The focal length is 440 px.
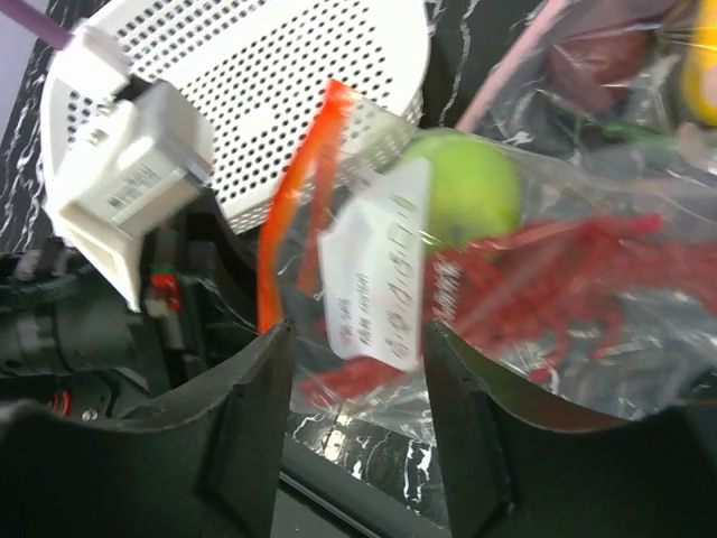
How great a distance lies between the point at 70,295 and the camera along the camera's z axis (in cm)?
18.8

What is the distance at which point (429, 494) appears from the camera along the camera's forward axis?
322 mm

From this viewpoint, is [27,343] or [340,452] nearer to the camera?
[27,343]

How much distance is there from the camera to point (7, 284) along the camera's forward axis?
0.601 ft

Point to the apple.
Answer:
(468, 185)

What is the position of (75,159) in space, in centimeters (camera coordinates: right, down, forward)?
(-9.5, -3.8, 14.4)

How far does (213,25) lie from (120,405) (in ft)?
1.284

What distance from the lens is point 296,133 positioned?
0.395 metres

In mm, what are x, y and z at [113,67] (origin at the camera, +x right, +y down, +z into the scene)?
(-86, -71, 150)

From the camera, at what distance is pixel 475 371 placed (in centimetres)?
9.7

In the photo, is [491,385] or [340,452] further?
[340,452]

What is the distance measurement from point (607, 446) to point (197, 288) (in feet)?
0.534

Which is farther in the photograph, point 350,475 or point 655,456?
point 350,475

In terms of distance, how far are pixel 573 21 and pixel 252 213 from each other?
0.276m

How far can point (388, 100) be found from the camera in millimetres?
361

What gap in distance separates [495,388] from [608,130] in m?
0.264

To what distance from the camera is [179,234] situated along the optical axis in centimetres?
18.4

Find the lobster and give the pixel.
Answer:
(543, 280)

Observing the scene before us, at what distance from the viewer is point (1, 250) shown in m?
0.557
